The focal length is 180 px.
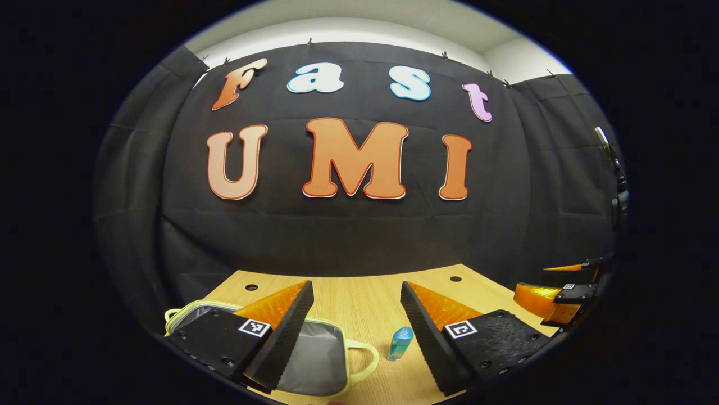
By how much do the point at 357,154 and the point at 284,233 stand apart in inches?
17.87

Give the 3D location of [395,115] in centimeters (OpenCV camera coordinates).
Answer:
(15.1, -41.8, 64.3)

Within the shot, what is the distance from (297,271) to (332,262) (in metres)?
0.165

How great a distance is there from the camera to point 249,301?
0.483 metres

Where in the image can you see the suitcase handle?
(362, 360)

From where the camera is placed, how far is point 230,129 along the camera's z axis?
559 millimetres

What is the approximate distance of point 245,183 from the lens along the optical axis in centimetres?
60.3

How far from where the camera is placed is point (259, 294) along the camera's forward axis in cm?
54.4

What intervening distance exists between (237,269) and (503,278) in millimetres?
1553

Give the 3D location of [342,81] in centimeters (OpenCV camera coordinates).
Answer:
(-6.7, -59.3, 58.5)

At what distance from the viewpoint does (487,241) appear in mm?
763

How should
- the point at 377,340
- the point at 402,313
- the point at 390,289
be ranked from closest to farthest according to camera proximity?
the point at 377,340 < the point at 402,313 < the point at 390,289

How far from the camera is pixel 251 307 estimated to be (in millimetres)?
86

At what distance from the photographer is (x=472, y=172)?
2.337ft

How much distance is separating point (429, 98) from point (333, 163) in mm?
568

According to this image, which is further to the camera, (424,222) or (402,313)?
(424,222)

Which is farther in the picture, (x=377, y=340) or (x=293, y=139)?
(x=293, y=139)

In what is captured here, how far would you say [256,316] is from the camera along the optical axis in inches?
3.05
